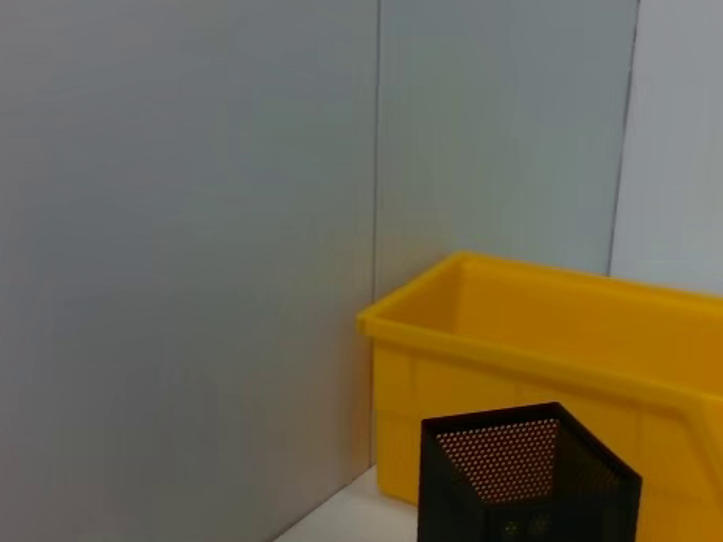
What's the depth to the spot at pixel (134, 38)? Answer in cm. 37.7
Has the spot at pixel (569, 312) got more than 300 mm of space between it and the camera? yes
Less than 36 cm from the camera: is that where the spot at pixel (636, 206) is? no
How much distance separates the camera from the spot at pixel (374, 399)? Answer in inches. 21.7
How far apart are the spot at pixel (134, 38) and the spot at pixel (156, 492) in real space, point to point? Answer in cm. 20.7
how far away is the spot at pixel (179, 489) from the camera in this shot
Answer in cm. 45.6
